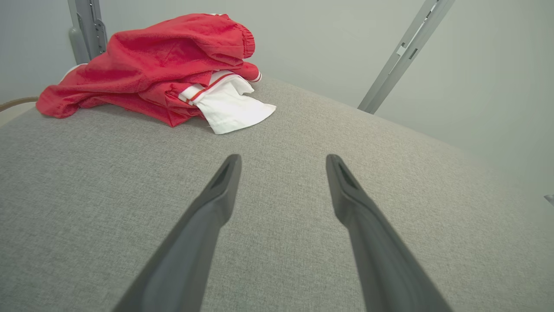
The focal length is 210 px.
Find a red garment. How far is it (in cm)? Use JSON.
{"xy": [162, 57], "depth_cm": 23.7}
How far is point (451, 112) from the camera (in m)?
0.787
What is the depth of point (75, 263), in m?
0.152
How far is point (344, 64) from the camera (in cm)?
72.3
